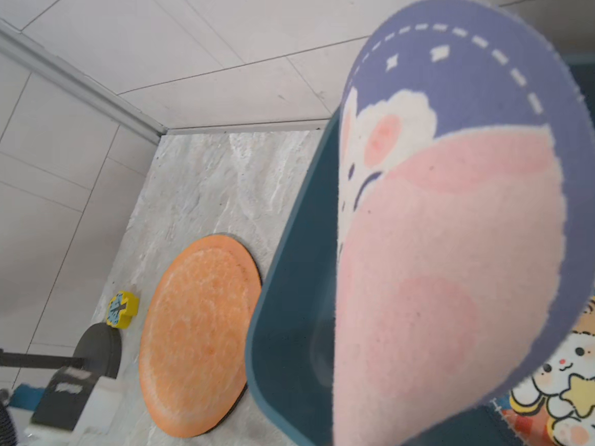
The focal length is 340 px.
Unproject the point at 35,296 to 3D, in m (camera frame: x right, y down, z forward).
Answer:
(-0.423, 0.117, 0.633)

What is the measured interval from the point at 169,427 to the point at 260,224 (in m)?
0.236

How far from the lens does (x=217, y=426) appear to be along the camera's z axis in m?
0.360

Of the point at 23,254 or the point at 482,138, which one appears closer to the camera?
the point at 482,138

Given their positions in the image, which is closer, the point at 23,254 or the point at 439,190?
the point at 439,190

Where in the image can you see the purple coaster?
(457,253)

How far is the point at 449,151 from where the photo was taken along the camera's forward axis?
0.070 m

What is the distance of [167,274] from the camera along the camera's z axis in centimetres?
50.1

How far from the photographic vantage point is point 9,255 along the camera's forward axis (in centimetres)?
60.8

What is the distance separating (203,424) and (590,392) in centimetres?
34.8

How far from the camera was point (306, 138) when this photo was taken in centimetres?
41.0

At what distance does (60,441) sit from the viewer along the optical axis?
0.257m

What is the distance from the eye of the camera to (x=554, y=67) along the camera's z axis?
0.062m

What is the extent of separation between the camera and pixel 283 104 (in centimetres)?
44.0

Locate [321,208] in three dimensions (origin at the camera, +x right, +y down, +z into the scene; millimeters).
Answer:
(22, -10, 289)

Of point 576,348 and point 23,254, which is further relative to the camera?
point 23,254

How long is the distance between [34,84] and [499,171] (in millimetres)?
713

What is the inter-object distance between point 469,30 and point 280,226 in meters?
0.332
